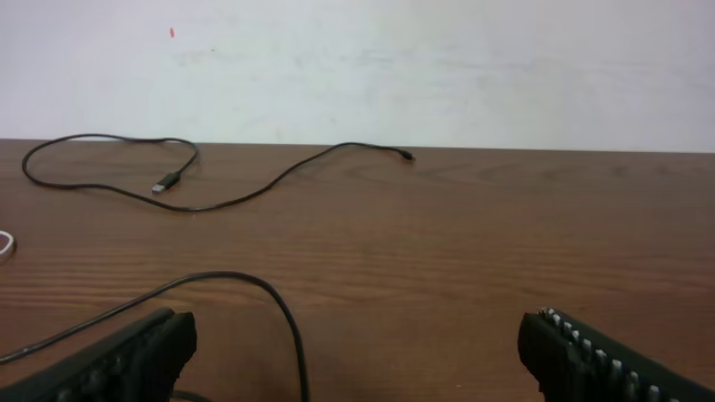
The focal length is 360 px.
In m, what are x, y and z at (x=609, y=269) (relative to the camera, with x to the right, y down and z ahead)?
(0.265, 0.072, 0.383)

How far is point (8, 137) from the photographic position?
56.4cm

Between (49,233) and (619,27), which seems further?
(619,27)

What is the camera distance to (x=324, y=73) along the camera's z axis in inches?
21.80

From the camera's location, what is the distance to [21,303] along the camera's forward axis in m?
0.298

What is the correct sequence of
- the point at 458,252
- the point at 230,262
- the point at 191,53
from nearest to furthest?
the point at 230,262 → the point at 458,252 → the point at 191,53

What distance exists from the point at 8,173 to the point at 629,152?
98.8cm

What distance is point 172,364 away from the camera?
0.094 meters

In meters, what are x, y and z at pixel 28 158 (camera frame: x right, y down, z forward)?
(-0.476, -0.063, 0.515)

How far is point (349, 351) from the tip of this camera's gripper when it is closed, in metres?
0.202

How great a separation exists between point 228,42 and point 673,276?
62.1 cm

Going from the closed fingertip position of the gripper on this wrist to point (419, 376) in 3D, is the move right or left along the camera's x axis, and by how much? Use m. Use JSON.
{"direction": "right", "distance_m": 0.045}

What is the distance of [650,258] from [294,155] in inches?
18.92

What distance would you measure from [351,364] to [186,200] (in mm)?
298

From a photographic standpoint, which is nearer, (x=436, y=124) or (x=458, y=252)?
(x=458, y=252)

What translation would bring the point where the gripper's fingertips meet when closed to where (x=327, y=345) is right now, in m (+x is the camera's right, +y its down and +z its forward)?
(-0.024, 0.079, 0.187)

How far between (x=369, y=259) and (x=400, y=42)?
0.346 meters

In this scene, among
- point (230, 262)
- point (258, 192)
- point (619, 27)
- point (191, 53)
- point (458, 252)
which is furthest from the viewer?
point (619, 27)

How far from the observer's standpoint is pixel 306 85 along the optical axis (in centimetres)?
56.1

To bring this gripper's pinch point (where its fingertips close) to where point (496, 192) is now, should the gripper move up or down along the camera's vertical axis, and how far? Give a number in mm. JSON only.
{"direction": "up", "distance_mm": 47}

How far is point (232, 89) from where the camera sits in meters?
0.556

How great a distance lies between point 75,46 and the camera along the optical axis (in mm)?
508

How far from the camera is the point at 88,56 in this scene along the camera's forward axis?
0.516 meters

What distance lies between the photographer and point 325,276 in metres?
0.348

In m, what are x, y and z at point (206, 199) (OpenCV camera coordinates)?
(-0.191, -0.003, 0.449)

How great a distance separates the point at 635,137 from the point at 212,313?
755 millimetres

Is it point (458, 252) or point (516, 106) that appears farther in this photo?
point (516, 106)
